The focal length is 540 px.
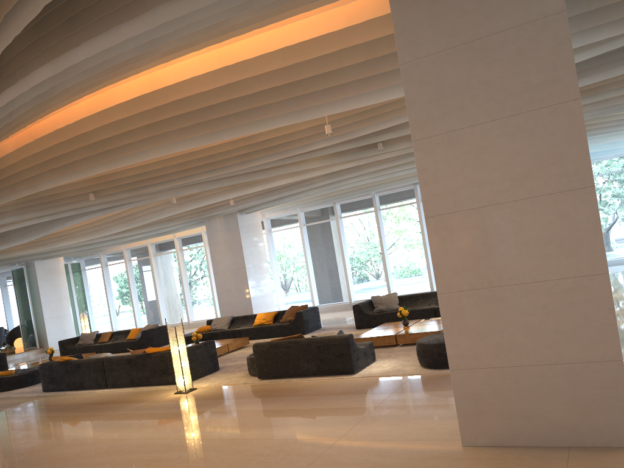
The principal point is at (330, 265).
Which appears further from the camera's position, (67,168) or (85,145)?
(67,168)

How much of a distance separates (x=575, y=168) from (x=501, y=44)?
108cm

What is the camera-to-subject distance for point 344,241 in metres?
17.7

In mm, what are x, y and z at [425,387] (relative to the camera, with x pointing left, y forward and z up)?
(-1123, 6392, -1444)

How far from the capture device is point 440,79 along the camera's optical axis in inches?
166

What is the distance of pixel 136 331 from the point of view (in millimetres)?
16115

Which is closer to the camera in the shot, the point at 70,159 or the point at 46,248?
the point at 70,159

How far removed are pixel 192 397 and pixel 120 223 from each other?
8786 millimetres

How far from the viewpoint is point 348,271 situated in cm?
1763

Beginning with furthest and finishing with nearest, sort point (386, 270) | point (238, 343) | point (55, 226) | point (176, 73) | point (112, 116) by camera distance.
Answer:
1. point (386, 270)
2. point (55, 226)
3. point (238, 343)
4. point (112, 116)
5. point (176, 73)

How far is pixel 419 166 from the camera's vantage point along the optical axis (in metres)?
4.35

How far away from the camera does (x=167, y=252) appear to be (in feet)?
69.0

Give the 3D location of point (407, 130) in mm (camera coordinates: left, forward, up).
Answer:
(-1255, 8845, 2211)

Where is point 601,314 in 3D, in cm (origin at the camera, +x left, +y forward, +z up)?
(-193, 386, -35)

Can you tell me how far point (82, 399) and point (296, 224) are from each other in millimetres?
10361

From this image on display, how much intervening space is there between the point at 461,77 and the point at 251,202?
10.8 metres

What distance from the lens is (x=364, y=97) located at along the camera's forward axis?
677 centimetres

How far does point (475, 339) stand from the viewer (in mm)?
4265

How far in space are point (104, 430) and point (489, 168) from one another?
5.68 meters

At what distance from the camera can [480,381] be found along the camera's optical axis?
168 inches

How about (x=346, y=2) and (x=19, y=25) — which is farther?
(x=346, y=2)

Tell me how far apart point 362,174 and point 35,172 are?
288 inches

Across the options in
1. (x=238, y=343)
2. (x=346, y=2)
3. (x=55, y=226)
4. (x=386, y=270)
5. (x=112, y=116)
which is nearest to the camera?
(x=346, y=2)
